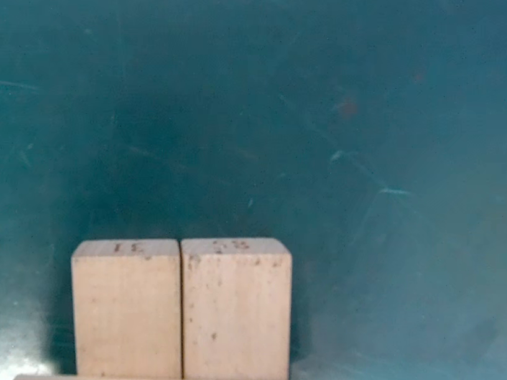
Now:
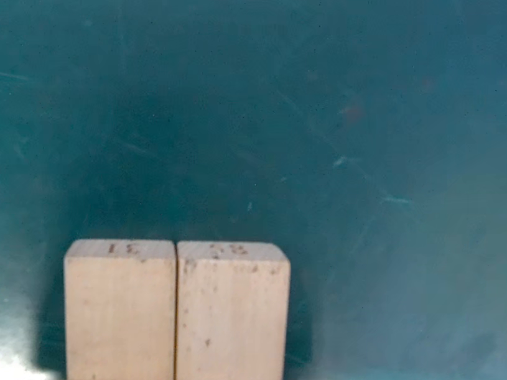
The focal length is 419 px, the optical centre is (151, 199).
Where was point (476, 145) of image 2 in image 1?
[469, 135]
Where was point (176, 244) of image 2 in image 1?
[180, 242]
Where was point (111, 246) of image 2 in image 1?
[117, 246]
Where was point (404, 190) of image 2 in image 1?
[401, 181]
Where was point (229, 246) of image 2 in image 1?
[231, 242]
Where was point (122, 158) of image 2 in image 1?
[125, 160]
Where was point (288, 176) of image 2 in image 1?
[287, 172]
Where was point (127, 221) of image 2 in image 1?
[131, 222]
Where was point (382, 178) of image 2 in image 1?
[379, 171]
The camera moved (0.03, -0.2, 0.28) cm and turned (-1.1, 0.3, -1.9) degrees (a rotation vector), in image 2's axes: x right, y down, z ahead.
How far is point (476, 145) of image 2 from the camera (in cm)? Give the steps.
Same point in image 1: (469, 135)
Lens distortion: small
Corrected for the turn = (469, 135) rotated by (1.1, -0.3, 1.9) degrees = (469, 138)
Disparity in x = 469 − 476 = -7 px, too small to triangulate
Depth ≈ 9.9 cm
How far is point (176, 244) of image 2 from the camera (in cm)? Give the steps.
Same point in image 1: (180, 242)
Lens distortion: small
Corrected for the turn = (180, 242) rotated by (1.1, -0.3, 1.9) degrees = (176, 235)
Disparity in y = 235 − 244 = -9 px, too small to triangulate
Depth ≈ 10.3 cm
